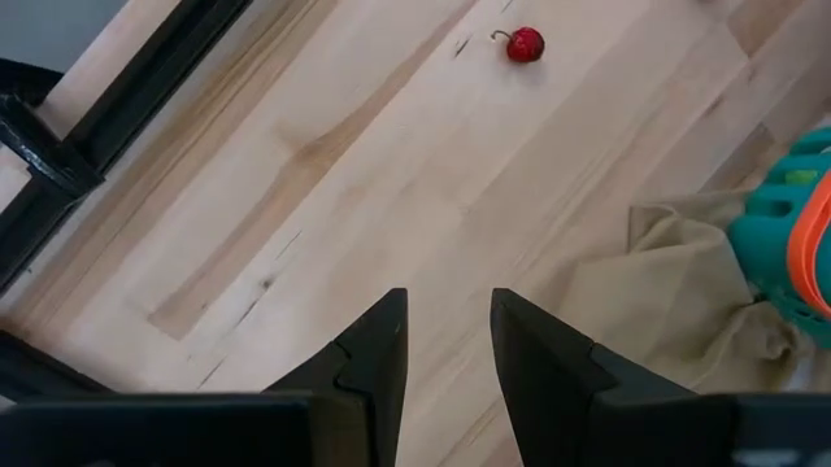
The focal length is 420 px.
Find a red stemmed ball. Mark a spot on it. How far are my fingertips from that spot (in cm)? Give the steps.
Where the fingertips would meet: at (457, 310), depth: about 11.0 cm
Red stemmed ball: at (522, 46), depth: about 26.2 cm
Forward = object depth - fingertip depth = 26.2 - 11.0 = 15.2 cm
Right of the fingertips: about 5.5 cm
Down from the fingertips: about -13.9 cm
Total distance = sqrt(forward^2 + right^2 + down^2) = sqrt(15.2^2 + 5.5^2 + (-13.9)^2) = 21.3 cm
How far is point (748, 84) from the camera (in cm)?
31.8
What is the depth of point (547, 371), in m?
0.072
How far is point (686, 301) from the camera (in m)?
0.309
